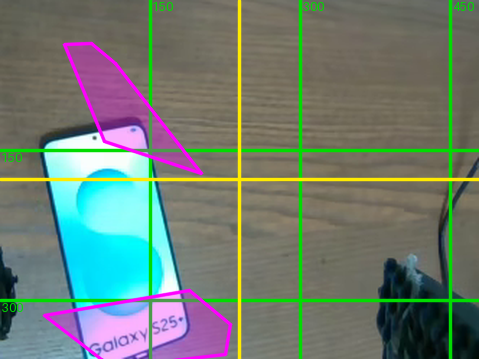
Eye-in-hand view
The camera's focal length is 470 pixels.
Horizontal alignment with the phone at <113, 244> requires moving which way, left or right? left
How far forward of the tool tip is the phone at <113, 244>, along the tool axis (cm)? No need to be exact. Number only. 18
